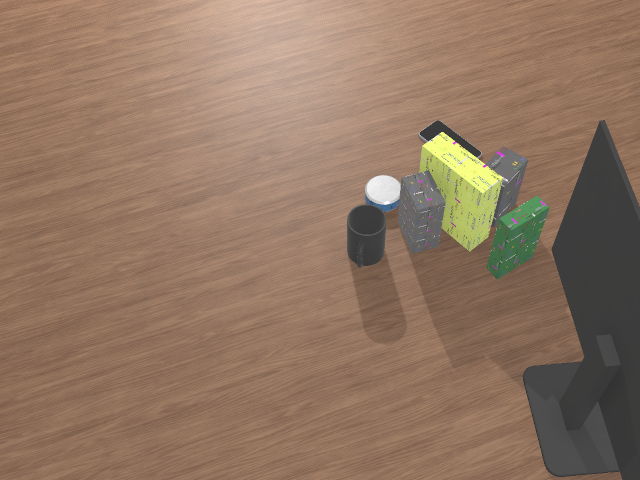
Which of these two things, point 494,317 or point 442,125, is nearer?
point 494,317

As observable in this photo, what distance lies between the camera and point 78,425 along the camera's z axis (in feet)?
4.952

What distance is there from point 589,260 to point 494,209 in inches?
13.06

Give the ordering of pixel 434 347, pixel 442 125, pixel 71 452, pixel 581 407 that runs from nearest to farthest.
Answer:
pixel 581 407 → pixel 71 452 → pixel 434 347 → pixel 442 125

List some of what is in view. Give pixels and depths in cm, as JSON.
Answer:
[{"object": "can", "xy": [383, 192], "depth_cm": 177.2}]

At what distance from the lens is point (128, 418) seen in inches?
59.63

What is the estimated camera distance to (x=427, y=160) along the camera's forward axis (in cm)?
164.0

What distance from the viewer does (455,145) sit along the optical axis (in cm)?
162.1

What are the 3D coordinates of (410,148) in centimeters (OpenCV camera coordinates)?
(21.8, -22.1, 189.2)

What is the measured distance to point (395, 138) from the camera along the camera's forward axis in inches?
75.28

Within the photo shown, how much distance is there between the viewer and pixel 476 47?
209.1 cm

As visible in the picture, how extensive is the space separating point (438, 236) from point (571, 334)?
0.338m

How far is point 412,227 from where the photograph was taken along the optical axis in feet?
5.431

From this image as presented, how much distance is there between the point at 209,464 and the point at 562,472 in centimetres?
64.5

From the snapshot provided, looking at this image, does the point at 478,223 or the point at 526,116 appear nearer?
the point at 478,223

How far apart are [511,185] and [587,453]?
0.564 m

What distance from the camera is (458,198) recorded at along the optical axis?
1.628 meters

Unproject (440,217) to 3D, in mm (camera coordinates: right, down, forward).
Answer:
(251, -47, 1634)
